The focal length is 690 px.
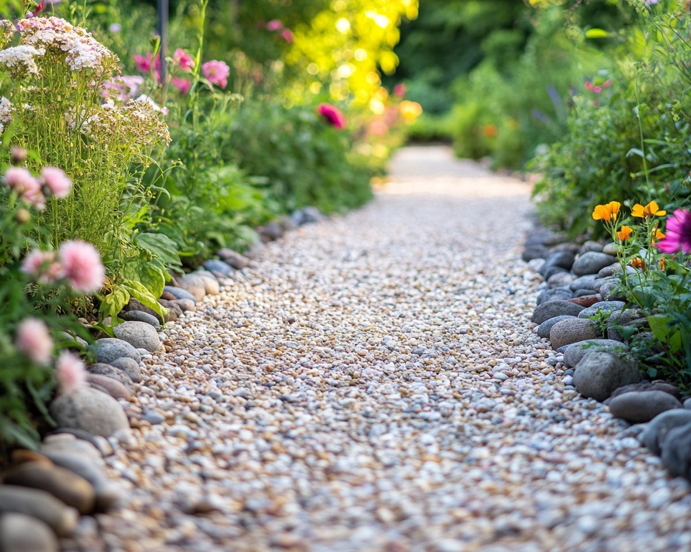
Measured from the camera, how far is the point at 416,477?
179 cm

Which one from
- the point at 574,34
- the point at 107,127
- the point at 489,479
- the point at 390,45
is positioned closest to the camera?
the point at 489,479

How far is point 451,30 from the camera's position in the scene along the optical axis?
71.7 ft

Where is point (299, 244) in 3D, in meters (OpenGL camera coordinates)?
(-0.30, 0.20, -4.49)

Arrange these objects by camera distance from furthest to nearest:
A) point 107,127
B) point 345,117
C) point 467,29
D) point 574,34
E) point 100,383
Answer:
point 467,29 > point 345,117 > point 574,34 > point 107,127 > point 100,383

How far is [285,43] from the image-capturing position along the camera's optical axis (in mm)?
7582

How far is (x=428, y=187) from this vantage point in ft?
26.0

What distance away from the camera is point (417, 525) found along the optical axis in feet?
5.13

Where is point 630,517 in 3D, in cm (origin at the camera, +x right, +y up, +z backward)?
(65, -55, -157)

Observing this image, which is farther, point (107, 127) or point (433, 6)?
point (433, 6)

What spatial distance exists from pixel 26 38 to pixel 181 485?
1598 millimetres

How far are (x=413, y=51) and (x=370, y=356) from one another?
73.6 feet

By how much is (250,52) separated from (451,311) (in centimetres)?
493

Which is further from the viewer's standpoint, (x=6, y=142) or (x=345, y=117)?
(x=345, y=117)

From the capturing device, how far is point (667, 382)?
2.18 metres

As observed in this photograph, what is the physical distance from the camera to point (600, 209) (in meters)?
2.49

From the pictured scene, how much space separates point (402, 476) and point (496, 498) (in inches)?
9.6

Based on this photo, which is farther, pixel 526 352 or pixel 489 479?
pixel 526 352

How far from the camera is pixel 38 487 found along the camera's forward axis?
152 centimetres

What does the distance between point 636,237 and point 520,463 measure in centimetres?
118

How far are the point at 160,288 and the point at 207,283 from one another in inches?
18.8

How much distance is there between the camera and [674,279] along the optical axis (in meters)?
2.24

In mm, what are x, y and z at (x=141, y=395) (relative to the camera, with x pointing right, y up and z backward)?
(-647, -381, -2199)
